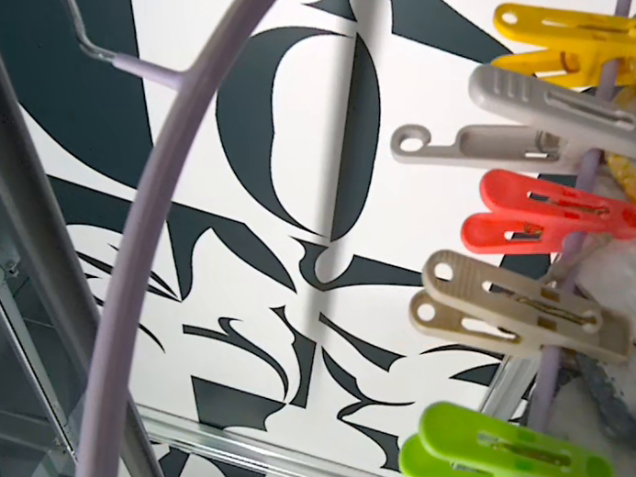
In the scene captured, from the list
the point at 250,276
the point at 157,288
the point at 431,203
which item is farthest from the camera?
the point at 157,288

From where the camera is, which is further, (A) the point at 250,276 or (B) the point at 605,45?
(A) the point at 250,276

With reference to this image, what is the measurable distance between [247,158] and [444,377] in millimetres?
334

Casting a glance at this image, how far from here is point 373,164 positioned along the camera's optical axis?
0.534m

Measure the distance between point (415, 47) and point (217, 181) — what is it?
0.241 meters

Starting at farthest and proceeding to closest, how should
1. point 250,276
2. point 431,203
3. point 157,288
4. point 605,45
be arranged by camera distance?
point 157,288 > point 250,276 > point 431,203 > point 605,45

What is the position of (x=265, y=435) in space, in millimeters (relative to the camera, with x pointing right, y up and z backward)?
(-68, -276, -958)

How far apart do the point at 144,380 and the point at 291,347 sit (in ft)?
0.899

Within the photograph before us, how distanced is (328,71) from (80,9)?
7.59 inches

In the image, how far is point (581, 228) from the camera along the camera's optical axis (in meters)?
0.154

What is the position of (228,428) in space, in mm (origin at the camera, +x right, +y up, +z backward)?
(-124, -270, -980)

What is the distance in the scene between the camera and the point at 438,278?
14.3cm

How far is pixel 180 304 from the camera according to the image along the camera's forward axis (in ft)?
2.535

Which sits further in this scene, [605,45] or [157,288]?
[157,288]

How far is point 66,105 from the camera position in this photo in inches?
23.81

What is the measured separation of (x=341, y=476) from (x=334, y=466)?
18mm

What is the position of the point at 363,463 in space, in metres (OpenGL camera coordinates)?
(0.075, -0.318, -0.932)

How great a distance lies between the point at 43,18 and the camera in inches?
21.46

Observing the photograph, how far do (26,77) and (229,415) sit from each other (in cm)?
52.3

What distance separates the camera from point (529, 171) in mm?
168

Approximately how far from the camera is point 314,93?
503 mm

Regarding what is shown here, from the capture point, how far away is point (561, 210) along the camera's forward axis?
152mm
